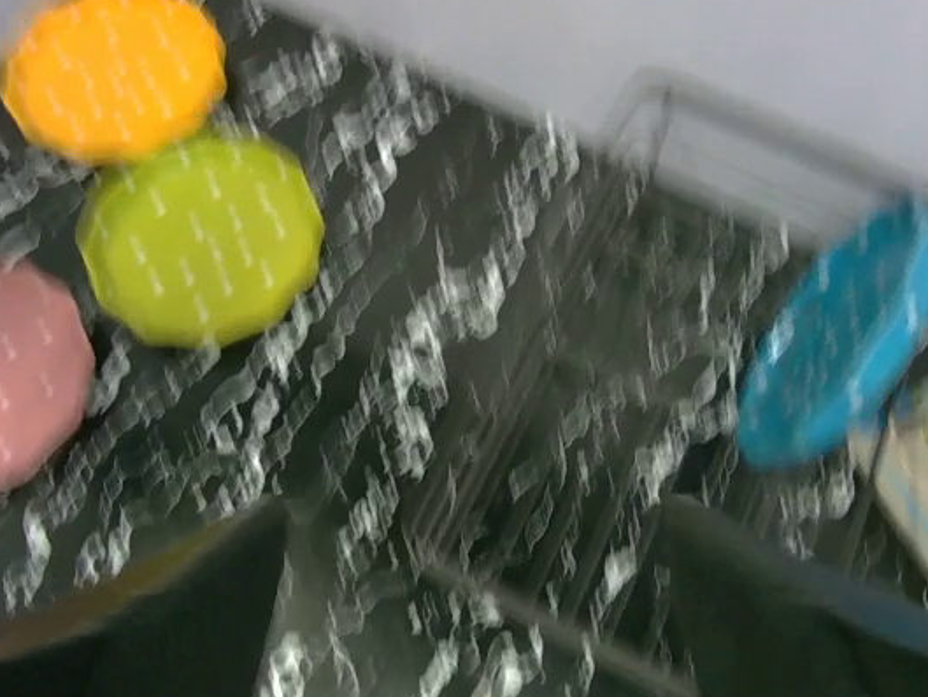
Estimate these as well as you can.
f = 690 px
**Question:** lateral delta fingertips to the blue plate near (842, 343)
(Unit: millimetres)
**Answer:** Right: 248 mm.

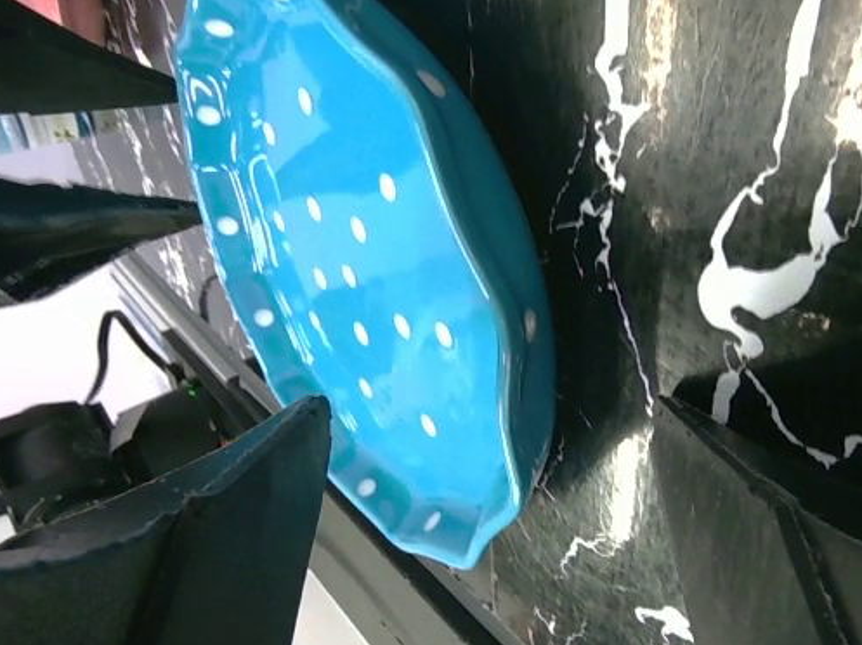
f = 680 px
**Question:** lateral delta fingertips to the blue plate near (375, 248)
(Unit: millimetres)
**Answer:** Left: 35 mm.

